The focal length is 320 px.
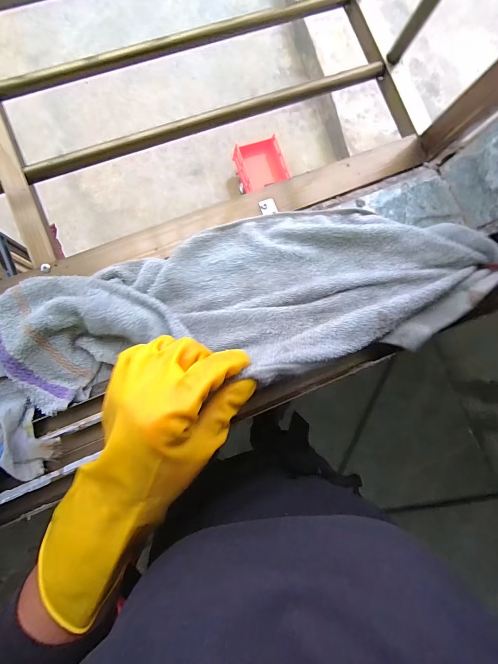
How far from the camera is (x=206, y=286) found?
34.8 cm

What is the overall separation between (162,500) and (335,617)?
0.112 metres

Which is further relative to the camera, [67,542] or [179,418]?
[67,542]

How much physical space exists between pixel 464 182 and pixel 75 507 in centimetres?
51.3

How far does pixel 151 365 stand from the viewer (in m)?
0.204

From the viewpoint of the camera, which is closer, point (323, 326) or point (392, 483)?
point (323, 326)

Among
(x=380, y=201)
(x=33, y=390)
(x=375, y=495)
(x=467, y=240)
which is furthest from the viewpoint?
(x=375, y=495)

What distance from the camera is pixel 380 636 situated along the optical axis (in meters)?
0.167

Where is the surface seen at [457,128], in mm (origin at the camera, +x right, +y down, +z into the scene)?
(235, -232, 378)

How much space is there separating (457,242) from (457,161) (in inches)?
4.42

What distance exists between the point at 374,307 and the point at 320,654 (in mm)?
235

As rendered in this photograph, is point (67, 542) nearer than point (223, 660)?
No

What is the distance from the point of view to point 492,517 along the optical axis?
1.470 meters

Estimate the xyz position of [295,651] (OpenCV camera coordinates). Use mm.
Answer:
(22, 156, 165)

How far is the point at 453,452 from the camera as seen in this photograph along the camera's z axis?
142.9 centimetres

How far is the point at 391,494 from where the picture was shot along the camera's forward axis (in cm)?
138.8

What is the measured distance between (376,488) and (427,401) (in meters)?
0.425

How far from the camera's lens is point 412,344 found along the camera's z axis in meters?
0.319

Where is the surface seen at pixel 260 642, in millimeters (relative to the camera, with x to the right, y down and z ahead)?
(5, 155, 167)

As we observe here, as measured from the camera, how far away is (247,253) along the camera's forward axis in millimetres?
362

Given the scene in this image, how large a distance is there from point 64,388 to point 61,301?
86mm

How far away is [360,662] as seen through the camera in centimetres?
16.1

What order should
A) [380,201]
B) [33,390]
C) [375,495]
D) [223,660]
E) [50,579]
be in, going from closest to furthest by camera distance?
[223,660]
[50,579]
[33,390]
[380,201]
[375,495]
